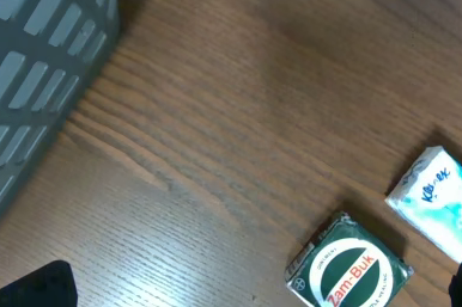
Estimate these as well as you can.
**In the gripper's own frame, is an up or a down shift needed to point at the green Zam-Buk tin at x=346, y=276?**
down

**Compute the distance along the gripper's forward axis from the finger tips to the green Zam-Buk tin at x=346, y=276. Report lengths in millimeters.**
125 millimeters

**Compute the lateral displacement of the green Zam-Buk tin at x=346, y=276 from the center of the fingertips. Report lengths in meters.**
right 0.058 meters

